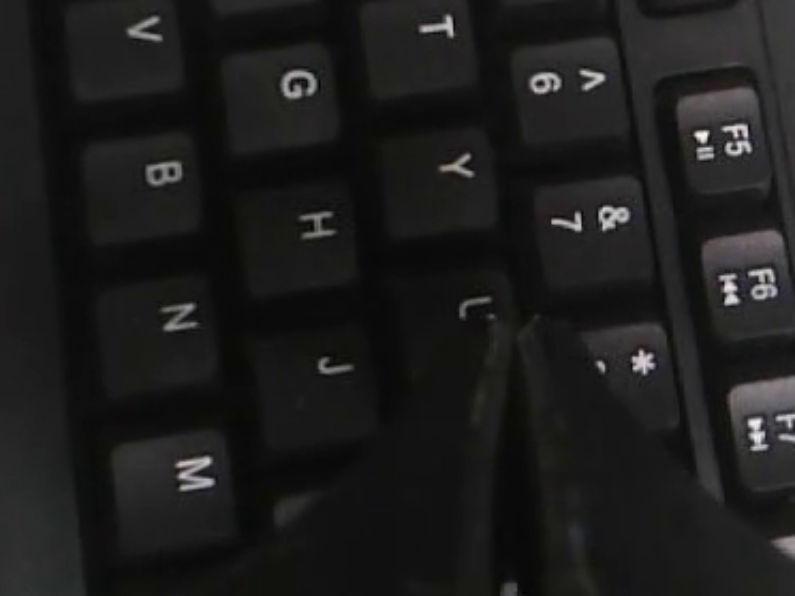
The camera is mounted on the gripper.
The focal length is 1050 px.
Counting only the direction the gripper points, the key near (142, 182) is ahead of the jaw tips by 24 millimeters.
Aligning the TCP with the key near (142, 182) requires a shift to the left.
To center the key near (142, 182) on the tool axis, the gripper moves 46 millimeters to the left and 24 millimeters up.
